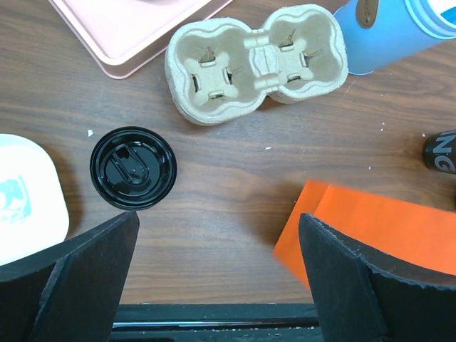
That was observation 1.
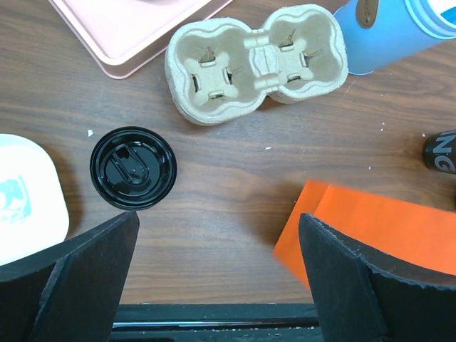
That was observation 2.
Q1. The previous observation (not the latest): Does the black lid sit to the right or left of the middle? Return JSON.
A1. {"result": "left"}

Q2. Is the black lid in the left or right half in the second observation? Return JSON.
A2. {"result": "left"}

